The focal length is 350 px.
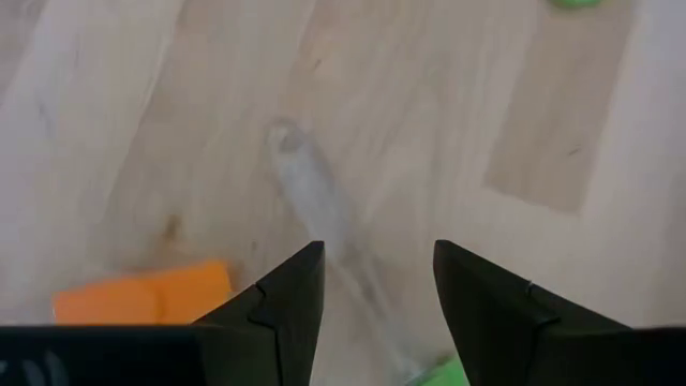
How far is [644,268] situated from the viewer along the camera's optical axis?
0.163 m

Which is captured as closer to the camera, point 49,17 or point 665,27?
point 49,17

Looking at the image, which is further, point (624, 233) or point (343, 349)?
point (624, 233)

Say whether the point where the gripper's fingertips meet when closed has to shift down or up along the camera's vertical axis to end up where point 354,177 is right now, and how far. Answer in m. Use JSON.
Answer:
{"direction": "up", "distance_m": 0.026}

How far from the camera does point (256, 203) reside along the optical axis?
0.142m

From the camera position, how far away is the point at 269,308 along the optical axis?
64 mm

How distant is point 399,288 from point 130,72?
142 millimetres

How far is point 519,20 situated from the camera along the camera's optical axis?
0.162 meters

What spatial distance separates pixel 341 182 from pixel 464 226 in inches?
2.28

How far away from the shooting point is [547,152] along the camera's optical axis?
160mm

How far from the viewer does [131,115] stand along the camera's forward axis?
0.138m

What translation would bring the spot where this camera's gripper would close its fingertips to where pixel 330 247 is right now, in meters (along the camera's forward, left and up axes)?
(0.035, 0.016, -0.003)

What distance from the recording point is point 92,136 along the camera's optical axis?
0.444 ft

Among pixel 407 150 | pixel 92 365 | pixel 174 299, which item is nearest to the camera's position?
pixel 92 365

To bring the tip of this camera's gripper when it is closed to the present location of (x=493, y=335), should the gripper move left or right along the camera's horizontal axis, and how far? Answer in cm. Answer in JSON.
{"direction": "right", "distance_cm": 2.0}

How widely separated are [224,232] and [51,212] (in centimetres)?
6.5

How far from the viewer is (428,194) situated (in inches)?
5.97

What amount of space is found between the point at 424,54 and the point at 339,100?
4.5 centimetres

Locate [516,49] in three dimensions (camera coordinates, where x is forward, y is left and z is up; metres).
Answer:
(0.161, -0.080, 0.068)

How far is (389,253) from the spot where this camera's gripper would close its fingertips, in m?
0.040

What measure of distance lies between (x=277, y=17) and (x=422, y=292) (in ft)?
0.436

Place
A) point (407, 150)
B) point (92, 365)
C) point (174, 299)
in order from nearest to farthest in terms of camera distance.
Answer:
point (92, 365) → point (174, 299) → point (407, 150)

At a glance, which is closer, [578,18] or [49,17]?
[49,17]

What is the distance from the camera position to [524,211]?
0.157m

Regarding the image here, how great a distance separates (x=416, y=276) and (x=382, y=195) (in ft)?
0.123

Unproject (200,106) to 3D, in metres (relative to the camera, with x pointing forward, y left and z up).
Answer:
(0.141, 0.059, 0.036)

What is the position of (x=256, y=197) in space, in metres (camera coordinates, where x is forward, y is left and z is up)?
(0.142, 0.036, -0.001)
